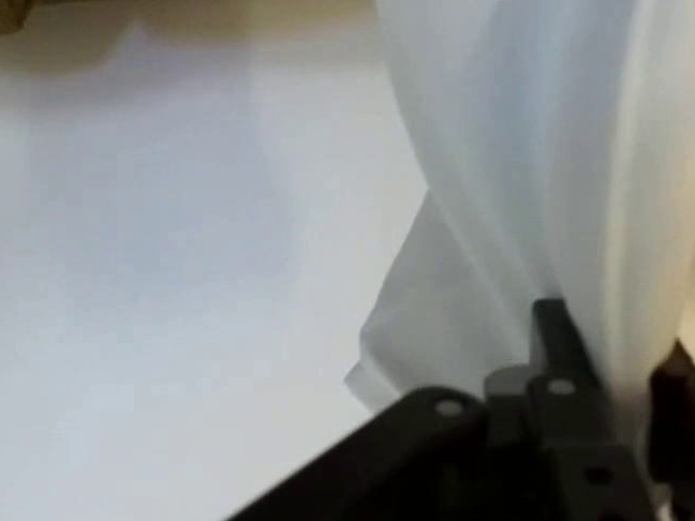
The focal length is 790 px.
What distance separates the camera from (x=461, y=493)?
0.389ft

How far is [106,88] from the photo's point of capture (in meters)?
0.558

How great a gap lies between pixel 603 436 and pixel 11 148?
53.2cm

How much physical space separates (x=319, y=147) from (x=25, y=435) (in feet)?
0.870

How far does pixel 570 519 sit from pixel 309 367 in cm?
43.1

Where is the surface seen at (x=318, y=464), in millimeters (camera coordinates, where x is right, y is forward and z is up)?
(-4, 107, -28)

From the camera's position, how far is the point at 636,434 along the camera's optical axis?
5.43 inches

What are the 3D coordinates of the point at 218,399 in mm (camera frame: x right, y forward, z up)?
(-82, 519, -89)

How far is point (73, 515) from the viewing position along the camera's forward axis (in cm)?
52.6

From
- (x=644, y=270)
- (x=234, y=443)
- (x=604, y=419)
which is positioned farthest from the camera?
(x=234, y=443)

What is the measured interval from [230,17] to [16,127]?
0.161 metres

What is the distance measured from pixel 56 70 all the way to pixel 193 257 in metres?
0.162

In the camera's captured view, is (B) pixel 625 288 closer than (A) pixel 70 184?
Yes

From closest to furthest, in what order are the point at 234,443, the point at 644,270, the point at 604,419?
the point at 604,419, the point at 644,270, the point at 234,443

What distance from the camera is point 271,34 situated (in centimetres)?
54.7

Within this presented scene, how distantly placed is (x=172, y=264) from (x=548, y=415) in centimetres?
44.4

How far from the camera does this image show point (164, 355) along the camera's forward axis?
528mm

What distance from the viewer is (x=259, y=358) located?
0.518 metres

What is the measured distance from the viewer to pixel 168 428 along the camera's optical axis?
522 millimetres

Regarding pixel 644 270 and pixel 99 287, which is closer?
pixel 644 270

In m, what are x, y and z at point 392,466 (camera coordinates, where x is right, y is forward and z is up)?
(0.006, 0.105, -0.028)

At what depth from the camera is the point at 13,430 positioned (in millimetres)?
537
